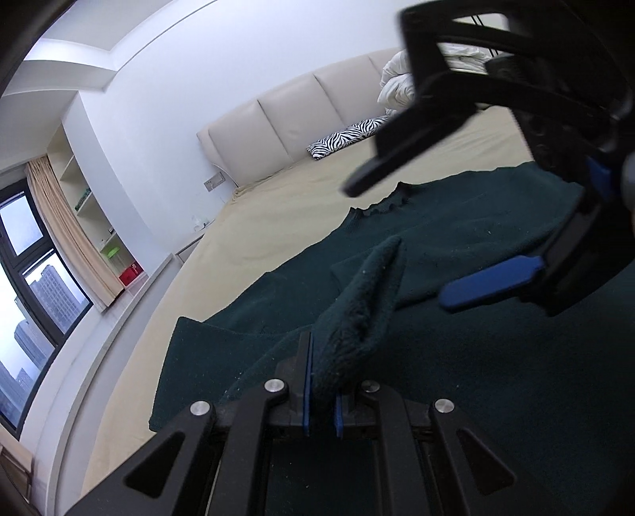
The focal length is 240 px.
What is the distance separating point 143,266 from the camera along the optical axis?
2129 millimetres

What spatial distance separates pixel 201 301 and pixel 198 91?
225.8 cm

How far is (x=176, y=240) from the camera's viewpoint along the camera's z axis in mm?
2175

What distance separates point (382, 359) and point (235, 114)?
83.75 inches

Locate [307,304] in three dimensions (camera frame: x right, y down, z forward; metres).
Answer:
(-0.011, 0.033, 0.255)

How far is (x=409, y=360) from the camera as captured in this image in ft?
0.51

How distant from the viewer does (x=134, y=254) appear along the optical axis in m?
2.07

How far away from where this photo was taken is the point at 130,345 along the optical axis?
3.818ft

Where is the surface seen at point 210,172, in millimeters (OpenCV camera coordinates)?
(-1020, -952, 2002)

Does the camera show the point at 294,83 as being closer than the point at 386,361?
No

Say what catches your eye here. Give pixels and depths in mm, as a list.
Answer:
- red box [131, 273]: 2139 mm
- padded cream headboard [293, 115]: 1574 mm

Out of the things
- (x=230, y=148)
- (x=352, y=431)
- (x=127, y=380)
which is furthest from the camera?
(x=230, y=148)

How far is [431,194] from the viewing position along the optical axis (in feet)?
1.04

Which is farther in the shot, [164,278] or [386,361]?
[164,278]

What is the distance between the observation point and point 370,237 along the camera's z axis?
308 millimetres

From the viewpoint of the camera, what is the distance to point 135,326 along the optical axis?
1267 mm

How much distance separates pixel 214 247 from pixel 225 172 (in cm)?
167.4

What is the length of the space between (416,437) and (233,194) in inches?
80.82
